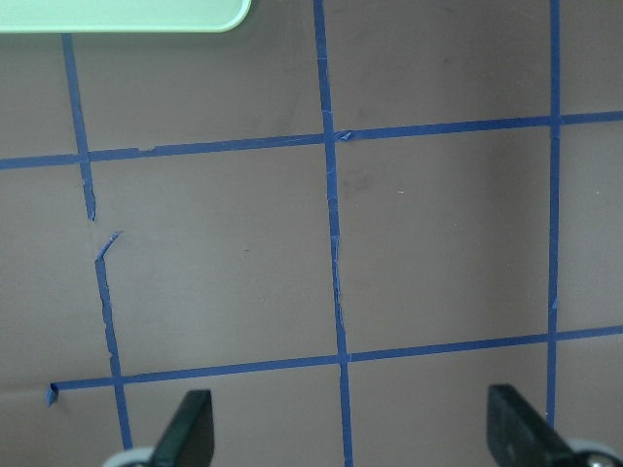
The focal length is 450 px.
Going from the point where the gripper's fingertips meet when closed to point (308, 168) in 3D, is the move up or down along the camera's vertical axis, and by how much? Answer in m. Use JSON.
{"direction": "up", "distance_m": 0.126}

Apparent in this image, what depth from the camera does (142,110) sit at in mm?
441

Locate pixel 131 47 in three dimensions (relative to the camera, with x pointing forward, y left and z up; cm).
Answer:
(43.1, 17.3, 18.0)

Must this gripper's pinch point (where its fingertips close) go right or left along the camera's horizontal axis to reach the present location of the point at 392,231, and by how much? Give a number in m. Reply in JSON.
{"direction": "right", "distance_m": 0.072}

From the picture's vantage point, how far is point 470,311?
1.640 ft

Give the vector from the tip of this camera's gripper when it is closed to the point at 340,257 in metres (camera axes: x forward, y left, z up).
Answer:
(0.319, -0.017, 0.034)

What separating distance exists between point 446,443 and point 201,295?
330mm

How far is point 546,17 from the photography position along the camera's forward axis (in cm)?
45.2

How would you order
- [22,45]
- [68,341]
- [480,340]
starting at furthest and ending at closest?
[480,340]
[68,341]
[22,45]

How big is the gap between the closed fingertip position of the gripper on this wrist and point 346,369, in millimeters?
354

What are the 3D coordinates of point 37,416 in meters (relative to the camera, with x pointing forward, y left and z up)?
(0.485, 0.297, -0.197)

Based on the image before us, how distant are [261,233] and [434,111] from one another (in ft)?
0.713

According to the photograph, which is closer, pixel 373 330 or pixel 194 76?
pixel 194 76

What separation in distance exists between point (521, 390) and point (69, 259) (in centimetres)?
51.6

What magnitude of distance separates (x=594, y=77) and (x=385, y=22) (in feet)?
0.739

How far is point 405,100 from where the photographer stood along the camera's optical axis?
1.499 feet

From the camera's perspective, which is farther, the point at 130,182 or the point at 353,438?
the point at 353,438

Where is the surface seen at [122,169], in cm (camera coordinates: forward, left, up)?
(44.9, 18.9, 6.5)

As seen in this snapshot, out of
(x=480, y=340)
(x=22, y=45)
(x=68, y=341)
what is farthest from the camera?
(x=480, y=340)

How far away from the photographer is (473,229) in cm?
48.4

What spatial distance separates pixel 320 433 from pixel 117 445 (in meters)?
0.225

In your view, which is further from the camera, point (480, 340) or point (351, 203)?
point (480, 340)

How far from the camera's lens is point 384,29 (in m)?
0.444

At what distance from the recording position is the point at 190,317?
1.571 ft

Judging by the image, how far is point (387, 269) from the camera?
0.485 metres

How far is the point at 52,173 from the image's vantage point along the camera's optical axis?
445mm

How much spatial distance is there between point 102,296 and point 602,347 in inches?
21.95
